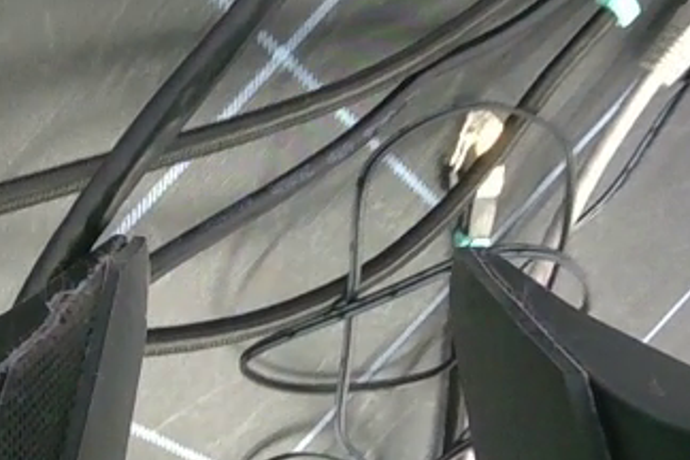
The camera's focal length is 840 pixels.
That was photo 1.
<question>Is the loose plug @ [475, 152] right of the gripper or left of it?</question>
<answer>right</answer>
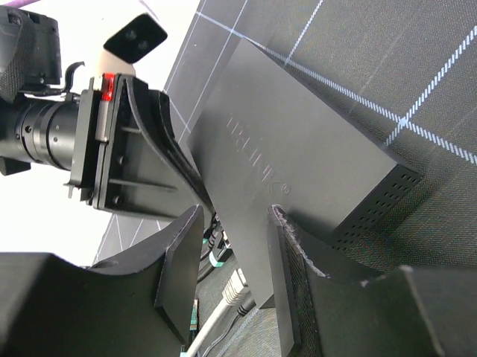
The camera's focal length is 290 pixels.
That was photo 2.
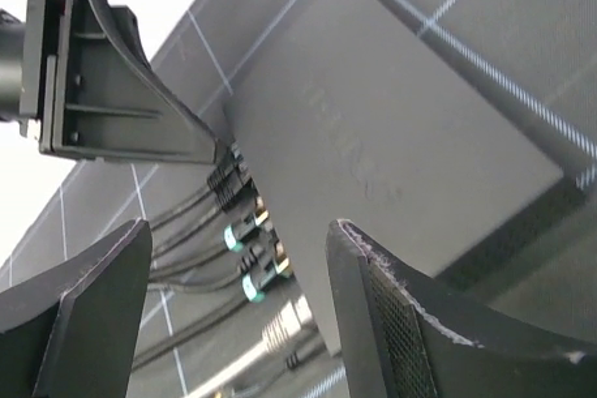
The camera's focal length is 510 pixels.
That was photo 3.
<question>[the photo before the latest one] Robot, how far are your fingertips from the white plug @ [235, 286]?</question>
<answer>around 5.7 centimetres</answer>
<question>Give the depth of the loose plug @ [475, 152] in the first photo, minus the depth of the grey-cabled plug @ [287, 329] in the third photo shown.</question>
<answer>3.4 centimetres</answer>
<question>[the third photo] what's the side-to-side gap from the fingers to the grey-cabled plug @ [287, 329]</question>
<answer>2.0 centimetres right</answer>
